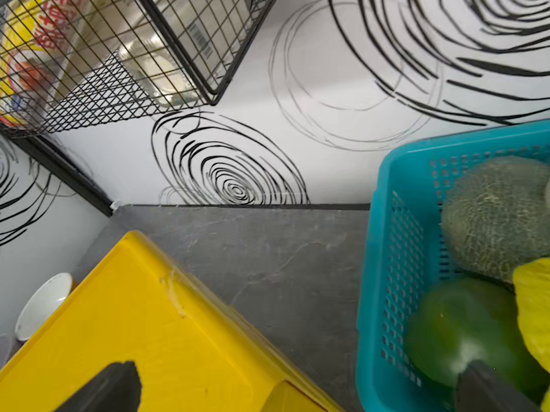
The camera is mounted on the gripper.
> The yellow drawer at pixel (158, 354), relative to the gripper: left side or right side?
Left.
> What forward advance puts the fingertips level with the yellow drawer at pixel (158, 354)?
Approx. 74 millimetres.
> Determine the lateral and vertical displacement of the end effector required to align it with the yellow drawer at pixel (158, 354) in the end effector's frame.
84 millimetres to the left and 85 millimetres down.
